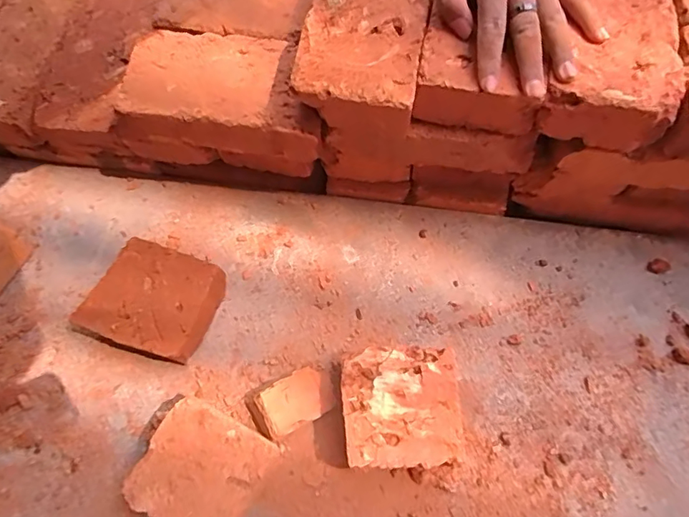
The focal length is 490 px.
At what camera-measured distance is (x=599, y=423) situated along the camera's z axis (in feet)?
1.514

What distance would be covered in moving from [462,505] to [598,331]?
0.715ft

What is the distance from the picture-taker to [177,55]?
0.481 m

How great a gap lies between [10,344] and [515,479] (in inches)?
20.86

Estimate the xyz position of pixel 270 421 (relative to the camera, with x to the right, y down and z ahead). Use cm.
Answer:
(-6.8, 14.9, 44.8)

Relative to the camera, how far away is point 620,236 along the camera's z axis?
1.735 feet

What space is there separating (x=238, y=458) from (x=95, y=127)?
0.369 meters

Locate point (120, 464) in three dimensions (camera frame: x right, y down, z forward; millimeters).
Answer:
(-217, 199, 474)

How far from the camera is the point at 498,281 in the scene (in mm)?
518

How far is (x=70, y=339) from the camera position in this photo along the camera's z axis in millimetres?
529

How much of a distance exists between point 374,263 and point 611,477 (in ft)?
0.980

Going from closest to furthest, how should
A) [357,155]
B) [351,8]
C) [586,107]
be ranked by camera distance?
[586,107]
[351,8]
[357,155]

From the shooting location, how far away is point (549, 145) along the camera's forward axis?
45.4cm

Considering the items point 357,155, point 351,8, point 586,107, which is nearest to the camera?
point 586,107

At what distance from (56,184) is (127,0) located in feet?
0.768

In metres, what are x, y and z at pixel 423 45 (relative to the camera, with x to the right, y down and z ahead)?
(0.067, -0.180, 0.415)

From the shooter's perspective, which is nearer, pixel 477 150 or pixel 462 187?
pixel 477 150

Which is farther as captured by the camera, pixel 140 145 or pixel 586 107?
pixel 140 145

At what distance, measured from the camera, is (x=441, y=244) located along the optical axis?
1.764ft

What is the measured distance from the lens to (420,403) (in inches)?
16.79

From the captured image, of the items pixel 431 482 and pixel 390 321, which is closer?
pixel 431 482

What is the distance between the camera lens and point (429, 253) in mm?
536

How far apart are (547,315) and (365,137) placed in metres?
0.260
